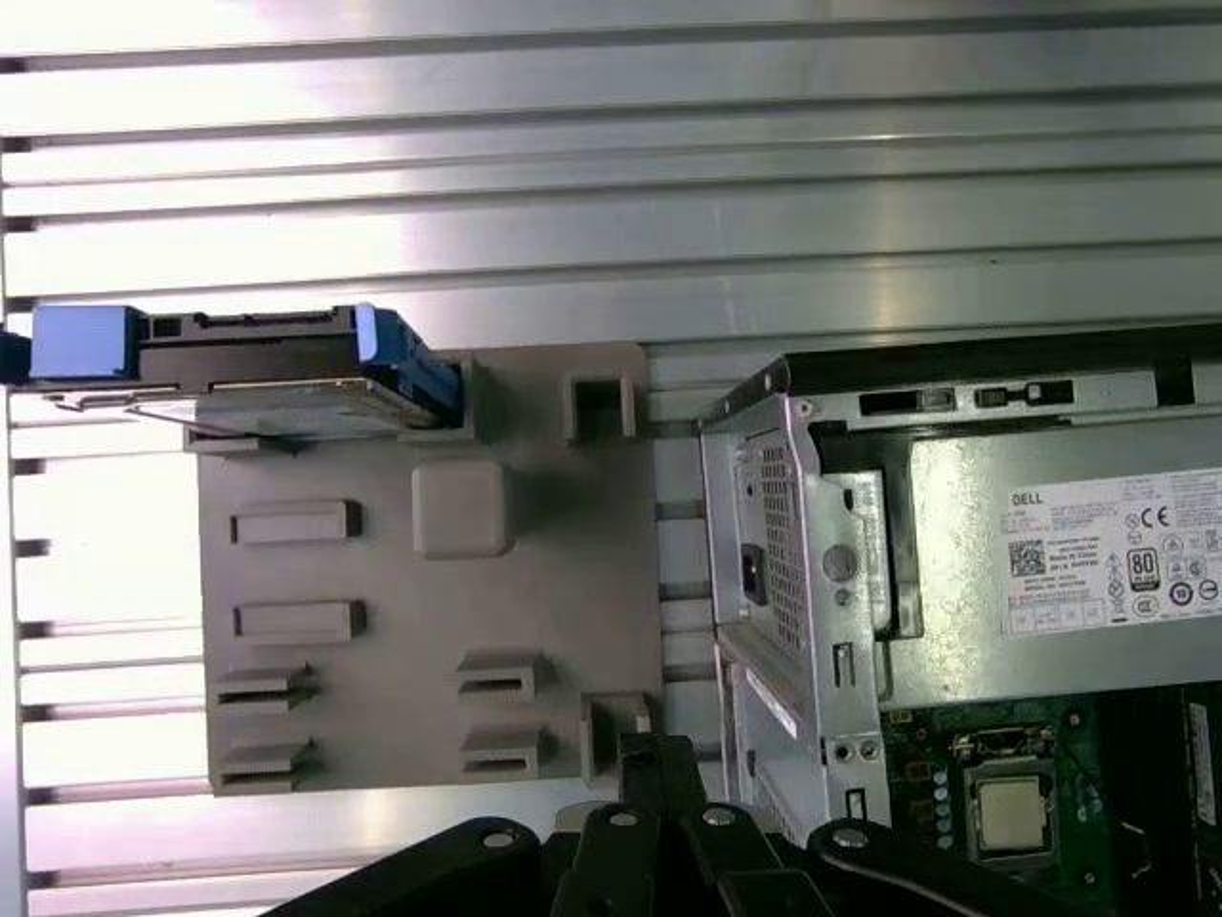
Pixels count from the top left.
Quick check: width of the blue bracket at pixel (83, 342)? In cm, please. Approximately 3 cm.
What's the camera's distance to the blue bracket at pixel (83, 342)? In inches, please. Approximately 8 in.
